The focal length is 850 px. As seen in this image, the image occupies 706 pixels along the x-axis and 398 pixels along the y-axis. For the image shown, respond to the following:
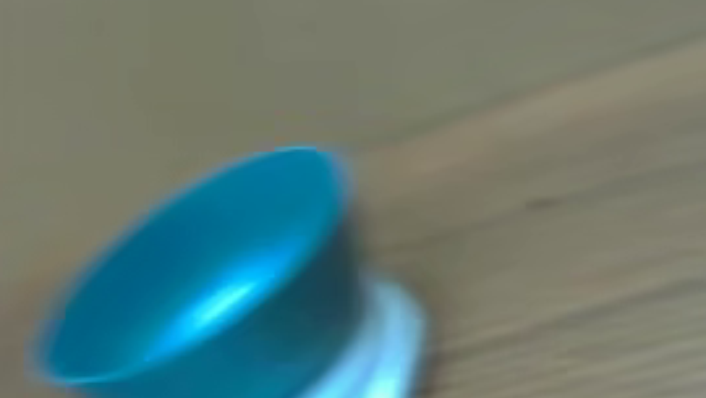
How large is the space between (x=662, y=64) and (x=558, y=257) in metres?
0.200

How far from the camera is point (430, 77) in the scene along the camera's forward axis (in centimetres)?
65.5

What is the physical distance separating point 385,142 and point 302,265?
0.345 metres

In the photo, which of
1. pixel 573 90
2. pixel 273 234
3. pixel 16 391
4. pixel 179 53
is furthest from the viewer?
pixel 179 53

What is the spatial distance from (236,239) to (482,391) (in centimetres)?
17.3

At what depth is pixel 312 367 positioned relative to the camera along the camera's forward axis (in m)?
0.379

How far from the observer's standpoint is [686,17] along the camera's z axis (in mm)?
571

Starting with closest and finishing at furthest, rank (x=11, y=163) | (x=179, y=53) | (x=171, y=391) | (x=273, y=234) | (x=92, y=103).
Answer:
(x=171, y=391) → (x=273, y=234) → (x=179, y=53) → (x=92, y=103) → (x=11, y=163)

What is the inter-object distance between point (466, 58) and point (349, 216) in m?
0.284

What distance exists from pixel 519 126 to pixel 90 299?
12.10 inches

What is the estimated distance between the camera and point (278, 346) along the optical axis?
36.1cm

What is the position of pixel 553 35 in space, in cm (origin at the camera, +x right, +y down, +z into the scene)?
(14.6, -12.0, 60.6)

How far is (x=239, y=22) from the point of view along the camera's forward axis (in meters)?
0.678

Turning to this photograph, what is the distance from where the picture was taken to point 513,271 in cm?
46.0

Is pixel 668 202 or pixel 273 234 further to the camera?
pixel 273 234

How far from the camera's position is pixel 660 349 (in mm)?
361

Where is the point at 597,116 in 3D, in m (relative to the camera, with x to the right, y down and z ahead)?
(0.161, -0.055, 0.550)

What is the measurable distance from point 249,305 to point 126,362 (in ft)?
0.465

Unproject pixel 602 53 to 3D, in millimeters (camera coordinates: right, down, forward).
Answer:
(182, -106, 603)

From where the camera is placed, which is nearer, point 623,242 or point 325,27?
point 623,242

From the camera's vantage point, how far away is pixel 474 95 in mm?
653

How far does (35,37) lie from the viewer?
745 millimetres

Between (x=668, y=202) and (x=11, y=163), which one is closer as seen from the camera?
(x=668, y=202)
